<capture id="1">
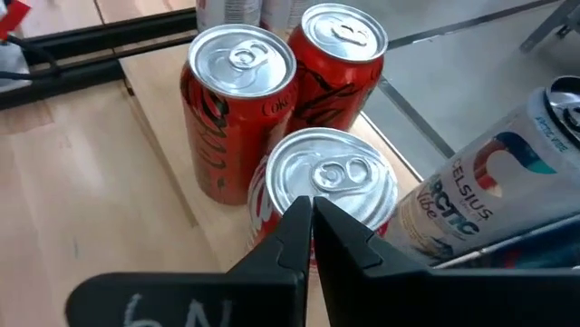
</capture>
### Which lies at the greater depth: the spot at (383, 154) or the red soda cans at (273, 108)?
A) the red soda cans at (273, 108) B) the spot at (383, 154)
B) the spot at (383, 154)

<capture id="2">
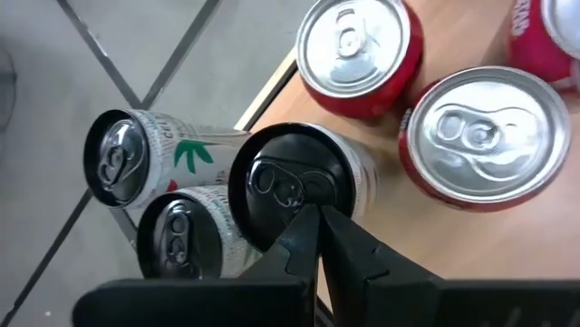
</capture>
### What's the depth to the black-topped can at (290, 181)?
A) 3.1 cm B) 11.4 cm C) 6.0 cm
B) 11.4 cm

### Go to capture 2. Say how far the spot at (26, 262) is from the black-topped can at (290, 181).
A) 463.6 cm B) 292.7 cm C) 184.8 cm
B) 292.7 cm

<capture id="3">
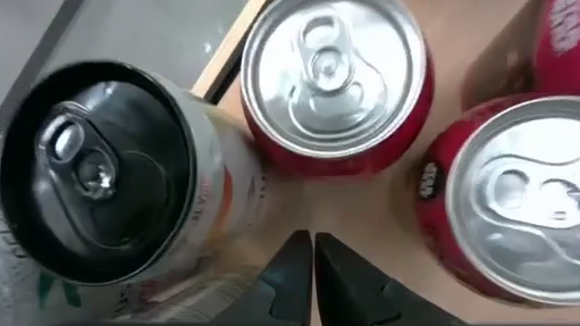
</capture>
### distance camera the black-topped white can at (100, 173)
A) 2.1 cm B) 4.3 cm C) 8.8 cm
C) 8.8 cm

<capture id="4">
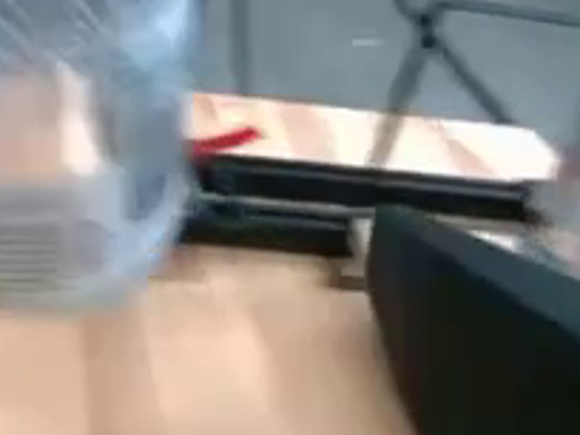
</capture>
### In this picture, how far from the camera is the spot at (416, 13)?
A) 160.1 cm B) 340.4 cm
B) 340.4 cm

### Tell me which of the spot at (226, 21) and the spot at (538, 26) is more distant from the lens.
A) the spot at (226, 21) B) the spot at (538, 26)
B) the spot at (538, 26)

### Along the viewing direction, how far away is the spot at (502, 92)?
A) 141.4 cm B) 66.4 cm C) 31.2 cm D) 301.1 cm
D) 301.1 cm

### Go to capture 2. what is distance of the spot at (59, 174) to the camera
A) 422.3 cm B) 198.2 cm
B) 198.2 cm

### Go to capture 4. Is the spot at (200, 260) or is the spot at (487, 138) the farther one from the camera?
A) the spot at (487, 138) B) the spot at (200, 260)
A) the spot at (487, 138)

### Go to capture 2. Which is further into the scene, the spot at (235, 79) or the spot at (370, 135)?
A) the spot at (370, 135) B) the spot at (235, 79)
B) the spot at (235, 79)

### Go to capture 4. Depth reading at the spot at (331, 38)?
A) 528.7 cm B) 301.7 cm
B) 301.7 cm

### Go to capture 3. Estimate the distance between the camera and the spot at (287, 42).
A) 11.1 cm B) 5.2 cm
A) 11.1 cm

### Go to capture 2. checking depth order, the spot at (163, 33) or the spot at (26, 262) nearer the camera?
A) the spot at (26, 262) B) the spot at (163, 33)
B) the spot at (163, 33)

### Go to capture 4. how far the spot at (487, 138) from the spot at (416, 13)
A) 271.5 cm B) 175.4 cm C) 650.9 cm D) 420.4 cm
A) 271.5 cm

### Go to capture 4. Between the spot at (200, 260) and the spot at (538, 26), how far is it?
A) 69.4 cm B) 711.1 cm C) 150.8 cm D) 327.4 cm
D) 327.4 cm

